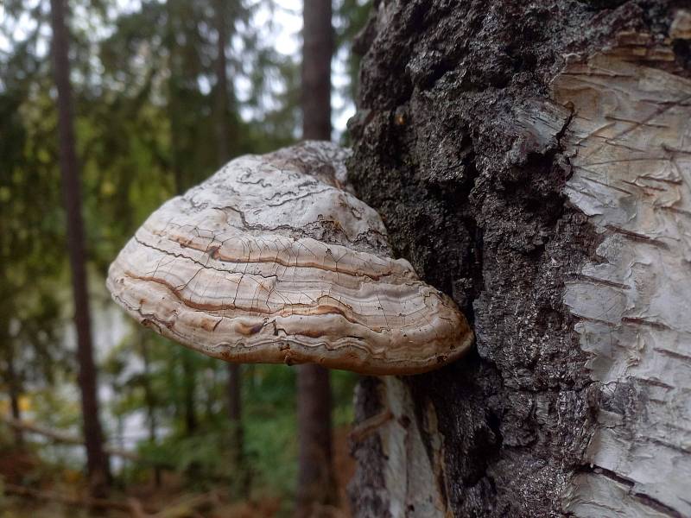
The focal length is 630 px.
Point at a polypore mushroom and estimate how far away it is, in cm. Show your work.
Location: (286, 272)
Edges: (136, 233), (467, 324)
Size in the image = √((467 − 136)² + (324 − 233)²) = 343 px
Physical size ≈ 17.0 cm
Distance from the camera = focal length × physical size / size in the image = 630 × 17.0 / 343 = 31.2 cm
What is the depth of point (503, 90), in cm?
30.7
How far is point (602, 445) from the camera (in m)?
0.29
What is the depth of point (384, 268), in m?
0.32
